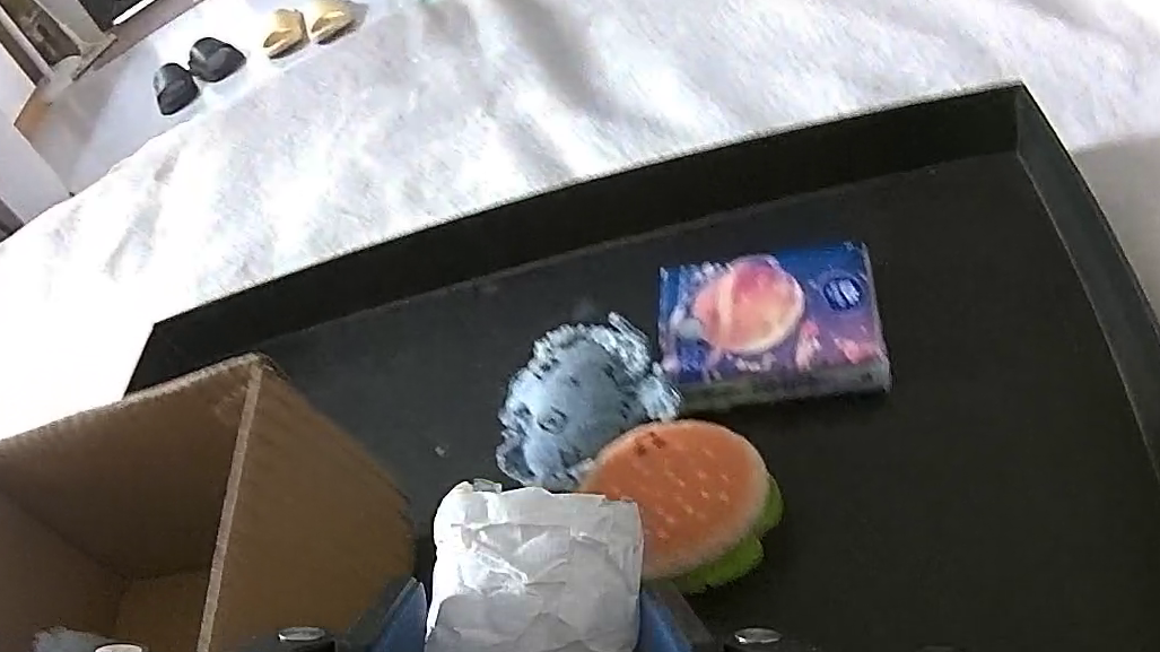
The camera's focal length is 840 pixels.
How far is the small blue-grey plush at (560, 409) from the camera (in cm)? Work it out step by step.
Actual span: about 5.9 cm
Edge pixels: (495, 454), (650, 348)
Apparent span = sqrt((650 - 495)^2 + (454 - 348)^2) = 188 px
Depth = focal length * actual span / apparent span = 840 * 5.9 / 188 = 26.4 cm
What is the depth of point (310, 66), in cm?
55.9
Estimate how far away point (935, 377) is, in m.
0.230
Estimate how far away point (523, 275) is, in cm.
32.3
